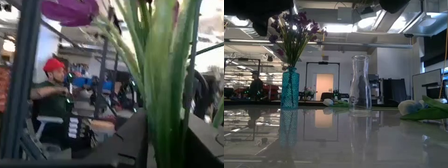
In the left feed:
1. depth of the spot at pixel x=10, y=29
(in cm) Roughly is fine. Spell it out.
four hundred forty-six centimetres
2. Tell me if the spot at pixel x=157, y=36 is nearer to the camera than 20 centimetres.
yes
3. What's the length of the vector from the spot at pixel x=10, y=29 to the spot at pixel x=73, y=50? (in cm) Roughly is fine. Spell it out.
one hundred forty-five centimetres
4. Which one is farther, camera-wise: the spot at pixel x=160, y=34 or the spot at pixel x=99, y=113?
the spot at pixel x=99, y=113
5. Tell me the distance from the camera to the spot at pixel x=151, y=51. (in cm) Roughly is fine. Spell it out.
nine centimetres
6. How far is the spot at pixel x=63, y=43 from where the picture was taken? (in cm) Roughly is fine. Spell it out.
four hundred twelve centimetres
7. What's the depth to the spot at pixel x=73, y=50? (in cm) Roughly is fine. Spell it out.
four hundred thirteen centimetres
